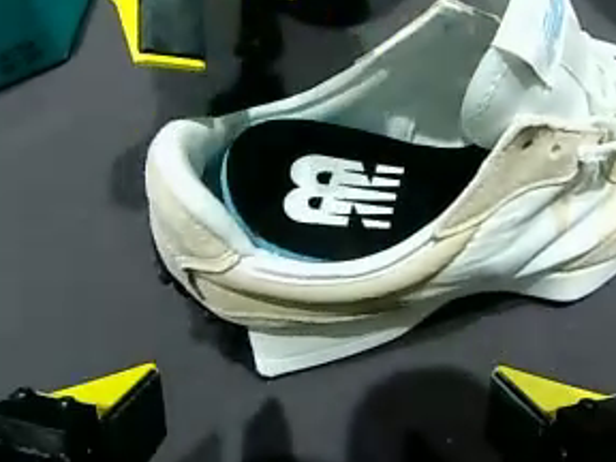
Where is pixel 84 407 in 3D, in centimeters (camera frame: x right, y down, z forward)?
(-4.0, 3.1, 6.8)

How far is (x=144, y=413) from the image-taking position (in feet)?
0.299

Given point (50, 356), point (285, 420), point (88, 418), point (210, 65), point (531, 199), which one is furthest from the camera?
point (210, 65)

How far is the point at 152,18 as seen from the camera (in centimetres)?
11.2

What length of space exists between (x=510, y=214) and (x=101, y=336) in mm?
212

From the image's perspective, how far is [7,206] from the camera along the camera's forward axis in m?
0.282

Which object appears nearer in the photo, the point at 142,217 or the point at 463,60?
the point at 463,60

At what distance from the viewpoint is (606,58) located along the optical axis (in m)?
0.145

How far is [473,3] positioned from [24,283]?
387mm

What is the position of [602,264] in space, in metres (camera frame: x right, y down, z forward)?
(0.138, 0.017, 0.181)

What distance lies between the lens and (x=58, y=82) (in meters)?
0.337

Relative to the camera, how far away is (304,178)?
158 mm

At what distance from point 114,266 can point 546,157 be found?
0.744 ft

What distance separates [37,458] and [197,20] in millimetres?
117

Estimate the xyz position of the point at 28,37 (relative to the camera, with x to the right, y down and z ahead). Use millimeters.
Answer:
(-248, -163, 314)

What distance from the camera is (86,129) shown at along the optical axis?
302 mm

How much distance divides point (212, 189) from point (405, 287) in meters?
0.069

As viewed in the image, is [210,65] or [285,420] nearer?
[285,420]

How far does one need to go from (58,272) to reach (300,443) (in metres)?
0.176

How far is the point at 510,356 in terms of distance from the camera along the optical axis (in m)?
0.195

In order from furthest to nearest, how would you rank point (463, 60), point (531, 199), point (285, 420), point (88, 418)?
point (285, 420)
point (463, 60)
point (531, 199)
point (88, 418)

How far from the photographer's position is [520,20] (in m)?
0.093

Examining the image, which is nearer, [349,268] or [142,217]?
[349,268]
